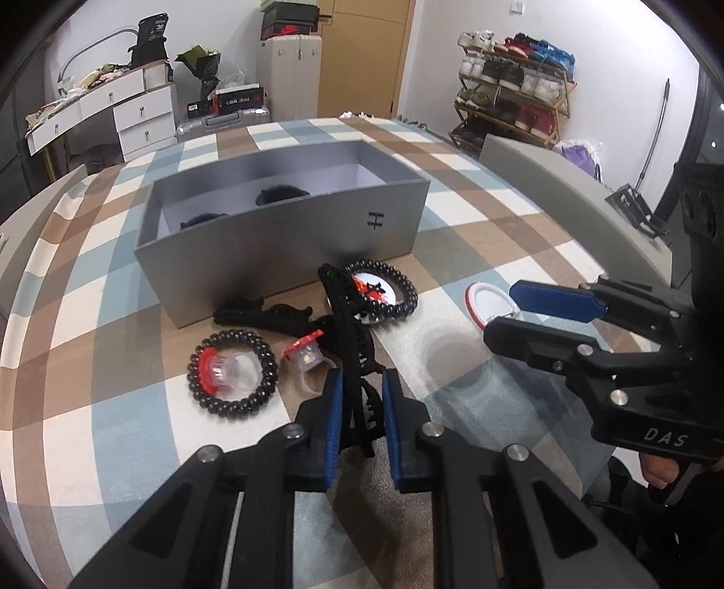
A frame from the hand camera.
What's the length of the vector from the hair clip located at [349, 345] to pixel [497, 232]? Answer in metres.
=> About 0.226 meters apart.
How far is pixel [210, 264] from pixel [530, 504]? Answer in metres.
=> They're about 0.165 meters apart.
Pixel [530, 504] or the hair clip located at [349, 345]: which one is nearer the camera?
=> Pixel [530, 504] is in front.
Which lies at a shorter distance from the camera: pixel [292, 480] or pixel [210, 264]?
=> The closer one is pixel [292, 480].
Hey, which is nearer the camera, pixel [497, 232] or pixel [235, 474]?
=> Pixel [235, 474] is in front.
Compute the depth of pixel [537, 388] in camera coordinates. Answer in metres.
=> Estimated at 0.150 meters.
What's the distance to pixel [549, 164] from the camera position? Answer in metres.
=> That's 0.382 meters.
